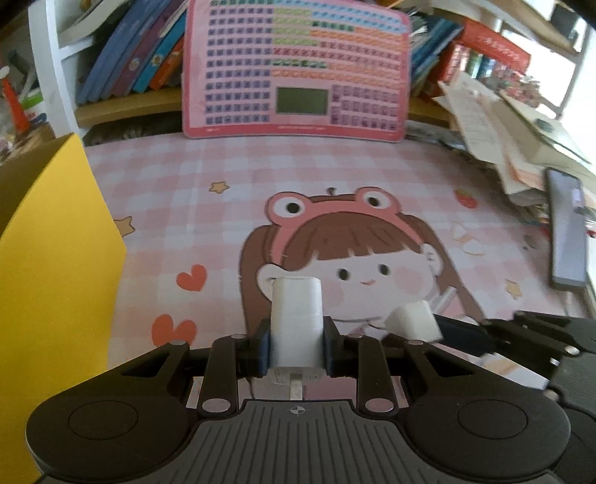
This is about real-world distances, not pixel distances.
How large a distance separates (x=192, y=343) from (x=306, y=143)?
0.916 feet

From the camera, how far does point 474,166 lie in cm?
38.1

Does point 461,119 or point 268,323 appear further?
point 461,119

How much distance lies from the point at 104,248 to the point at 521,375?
1.191 feet

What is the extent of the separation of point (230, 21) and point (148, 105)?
0.552 feet

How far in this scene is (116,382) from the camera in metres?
0.060

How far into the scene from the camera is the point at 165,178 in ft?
0.899

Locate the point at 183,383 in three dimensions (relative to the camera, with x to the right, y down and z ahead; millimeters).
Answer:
(-37, 41, 77)

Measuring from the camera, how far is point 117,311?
178 mm

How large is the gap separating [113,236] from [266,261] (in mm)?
129

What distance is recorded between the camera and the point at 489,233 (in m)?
0.280

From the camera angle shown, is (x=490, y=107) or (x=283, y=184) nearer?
(x=283, y=184)

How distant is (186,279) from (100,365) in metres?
0.095

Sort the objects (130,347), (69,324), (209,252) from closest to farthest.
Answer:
1. (69,324)
2. (130,347)
3. (209,252)

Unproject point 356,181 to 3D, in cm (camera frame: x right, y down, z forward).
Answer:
(6.5, -8.5, 30.3)

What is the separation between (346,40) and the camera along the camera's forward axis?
11.46 inches

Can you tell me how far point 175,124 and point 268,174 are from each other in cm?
20.2

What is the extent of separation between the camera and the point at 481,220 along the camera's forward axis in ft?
0.962

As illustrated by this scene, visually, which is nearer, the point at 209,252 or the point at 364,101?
the point at 209,252

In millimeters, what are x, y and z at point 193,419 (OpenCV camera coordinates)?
(-25, 38, 54)

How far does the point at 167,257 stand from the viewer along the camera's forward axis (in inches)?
8.40

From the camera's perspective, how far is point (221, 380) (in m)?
0.071

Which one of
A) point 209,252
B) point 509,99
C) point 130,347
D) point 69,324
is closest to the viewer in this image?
point 69,324
